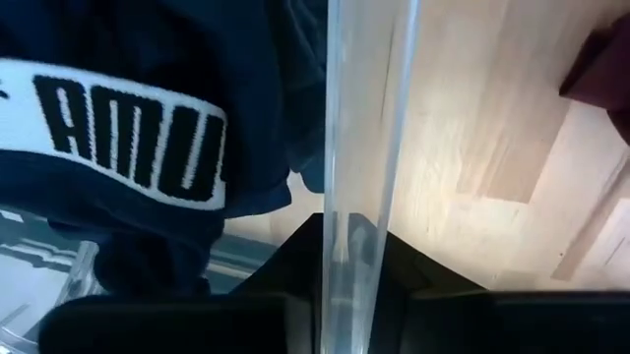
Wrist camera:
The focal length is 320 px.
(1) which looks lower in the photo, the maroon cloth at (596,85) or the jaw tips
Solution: In the photo, the jaw tips appear lower than the maroon cloth at (596,85).
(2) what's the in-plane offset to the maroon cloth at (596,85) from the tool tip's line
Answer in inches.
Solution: 5.1 in right and 1.7 in up should do it.
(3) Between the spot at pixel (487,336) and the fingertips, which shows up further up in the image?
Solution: In the image, the fingertips appear further up.
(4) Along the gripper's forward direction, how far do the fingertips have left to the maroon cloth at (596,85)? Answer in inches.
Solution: It's 2.7 in.
